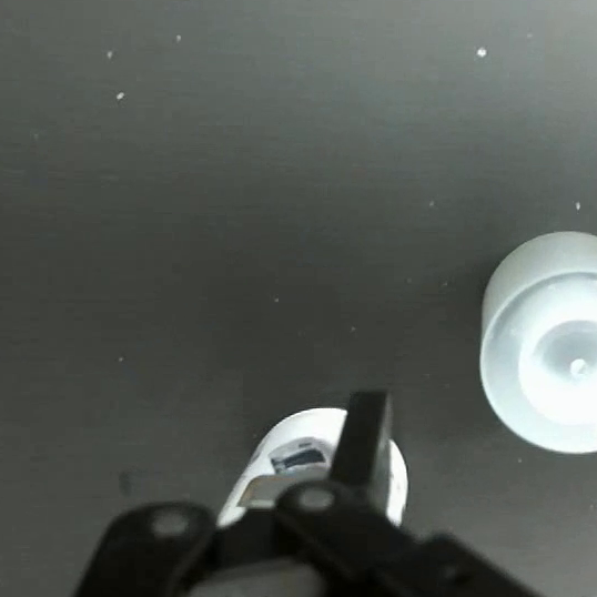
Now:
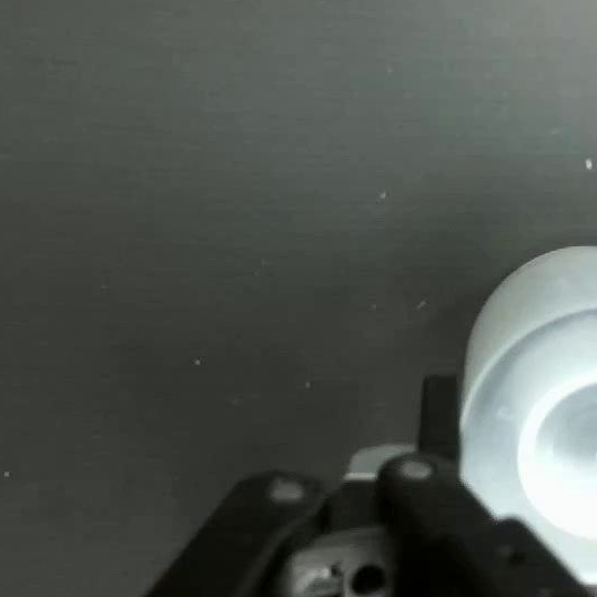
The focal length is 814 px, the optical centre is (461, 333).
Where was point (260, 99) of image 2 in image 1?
[357, 124]
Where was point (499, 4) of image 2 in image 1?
[534, 88]
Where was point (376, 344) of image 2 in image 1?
[407, 307]
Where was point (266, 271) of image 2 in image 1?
[339, 243]
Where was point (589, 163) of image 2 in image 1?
[578, 206]
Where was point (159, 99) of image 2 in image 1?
[286, 112]
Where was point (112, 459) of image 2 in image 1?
[200, 360]
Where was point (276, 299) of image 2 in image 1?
[342, 264]
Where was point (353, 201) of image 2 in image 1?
[409, 204]
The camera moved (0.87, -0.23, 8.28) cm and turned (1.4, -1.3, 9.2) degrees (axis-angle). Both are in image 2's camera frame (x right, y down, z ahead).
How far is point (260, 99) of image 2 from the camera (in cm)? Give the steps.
Same point in image 1: (357, 124)
Lens distortion: small
With the camera's turn undone = (357, 124) rotated by (-1.4, 1.3, -9.2) degrees = (346, 163)
Shift in x = 346 − 260 = 86 px
Pixels from centre = 346 − 461 = -115 px
Depth = (focal length × move right − pixels from centre × move ahead) ÷ shift = (814 × 0.87 − (-115) × 8.28) ÷ 86 = (708.18 − (-952.2)) ÷ 86 = 1660.38 ÷ 86 = 19.3 cm
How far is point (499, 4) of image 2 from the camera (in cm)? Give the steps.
Same point in image 1: (534, 88)
Lens distortion: small
With the camera's turn undone = (534, 88) rotated by (-1.4, 1.3, -9.2) degrees = (514, 99)
Shift in y = 99 − 4 = 95 px
Pixels from centre = 99 − 333 = -234 px
Depth = (focal length × move down − pixels from centre × move ahead) ÷ shift = (814 × (-0.23) − (-234) × 8.28) ÷ 95 = (-187.22 − (-1937.52)) ÷ 95 = 1750.3 ÷ 95 = 18.4 cm
